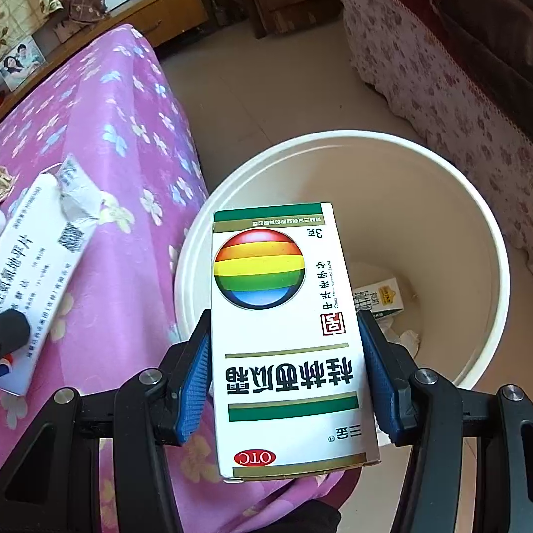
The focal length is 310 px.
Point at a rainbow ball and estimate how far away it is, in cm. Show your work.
Position in the image: (258, 269)
Endpoints: (214, 268), (304, 268)
Apparent size = 304 − 214 = 90 px
Physical size ≈ 3.3 cm
Distance from the camera = focal length × physical size ÷ apparent size = 310 × 3.3 ÷ 90 = 11.4 cm
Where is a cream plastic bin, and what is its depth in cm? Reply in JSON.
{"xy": [412, 220], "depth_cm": 30.1}
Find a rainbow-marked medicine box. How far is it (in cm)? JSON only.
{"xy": [291, 392], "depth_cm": 8.6}
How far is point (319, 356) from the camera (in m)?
0.092
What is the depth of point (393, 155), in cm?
25.9
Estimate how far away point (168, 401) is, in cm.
6.9
